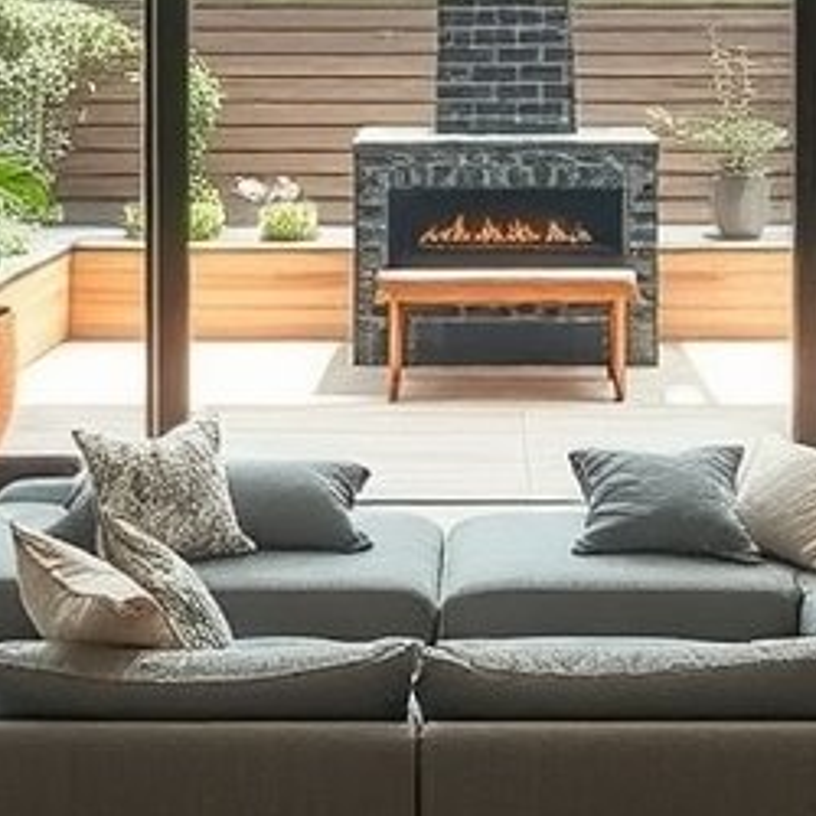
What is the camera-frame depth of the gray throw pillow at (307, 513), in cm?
607.4
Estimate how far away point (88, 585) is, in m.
4.31
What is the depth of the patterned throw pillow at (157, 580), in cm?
471.9
